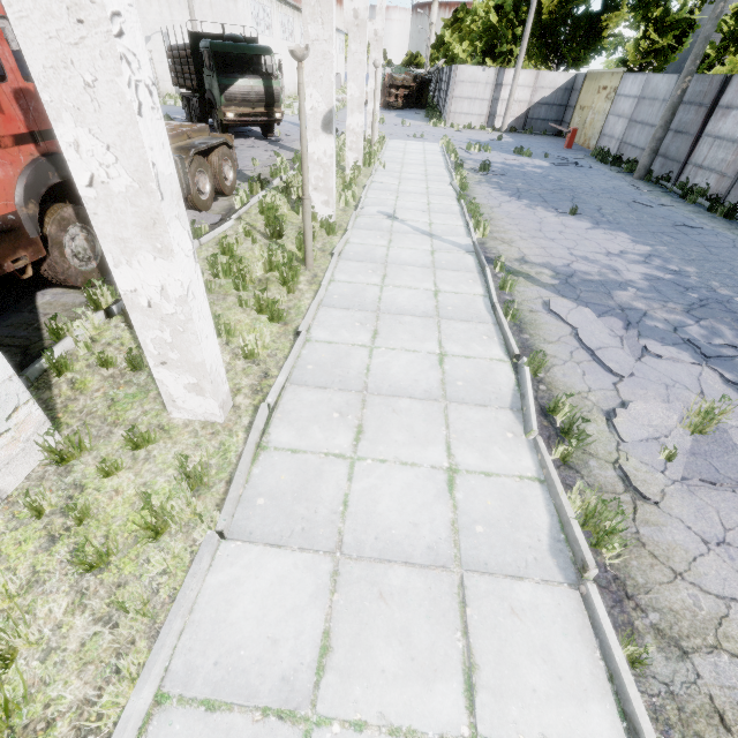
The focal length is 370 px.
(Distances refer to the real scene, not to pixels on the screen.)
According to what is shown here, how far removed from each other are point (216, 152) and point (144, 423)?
29.1ft

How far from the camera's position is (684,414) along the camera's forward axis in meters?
4.64

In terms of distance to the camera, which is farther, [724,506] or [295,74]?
[295,74]

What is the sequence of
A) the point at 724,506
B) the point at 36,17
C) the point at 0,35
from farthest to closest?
1. the point at 0,35
2. the point at 724,506
3. the point at 36,17

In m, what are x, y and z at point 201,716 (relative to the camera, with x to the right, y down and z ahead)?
(-1.03, 2.14, 2.27)

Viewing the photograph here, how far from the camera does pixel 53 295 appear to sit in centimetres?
598

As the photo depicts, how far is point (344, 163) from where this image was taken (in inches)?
608

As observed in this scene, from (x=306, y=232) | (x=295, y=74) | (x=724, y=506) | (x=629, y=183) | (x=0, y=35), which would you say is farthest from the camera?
(x=295, y=74)

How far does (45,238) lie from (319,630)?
6345 millimetres

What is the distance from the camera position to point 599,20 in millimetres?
23219

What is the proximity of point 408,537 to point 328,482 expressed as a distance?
912mm

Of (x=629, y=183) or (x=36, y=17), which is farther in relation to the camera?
(x=629, y=183)

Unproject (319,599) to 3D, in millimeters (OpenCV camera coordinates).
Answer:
(-371, 1740, 2791)

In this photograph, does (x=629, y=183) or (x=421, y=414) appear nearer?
(x=421, y=414)

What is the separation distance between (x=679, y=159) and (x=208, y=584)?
21435 mm

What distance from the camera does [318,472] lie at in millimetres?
3678

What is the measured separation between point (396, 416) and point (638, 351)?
410 cm

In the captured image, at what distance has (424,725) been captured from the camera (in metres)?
2.29

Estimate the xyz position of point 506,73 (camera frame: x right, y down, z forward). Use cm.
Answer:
(989, -2123, 2648)

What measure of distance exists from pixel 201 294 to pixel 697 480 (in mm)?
5299

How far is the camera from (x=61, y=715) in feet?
7.34

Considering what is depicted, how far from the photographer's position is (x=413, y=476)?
12.1 feet

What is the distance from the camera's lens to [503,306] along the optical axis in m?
6.12
